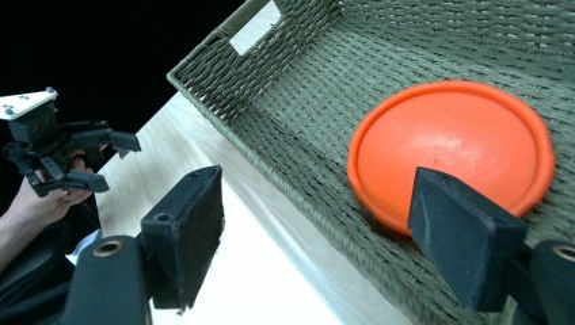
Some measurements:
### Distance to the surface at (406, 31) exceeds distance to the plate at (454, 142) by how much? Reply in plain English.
The surface at (406, 31) is 12.3 cm farther back.

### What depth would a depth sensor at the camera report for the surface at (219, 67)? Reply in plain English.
Approximately 38.3 cm.

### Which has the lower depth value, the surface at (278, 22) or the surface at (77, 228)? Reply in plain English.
Closer: the surface at (278, 22)

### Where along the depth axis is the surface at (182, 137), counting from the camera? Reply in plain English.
That's 50.0 cm.

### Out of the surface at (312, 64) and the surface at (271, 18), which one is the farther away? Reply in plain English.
Farther: the surface at (271, 18)

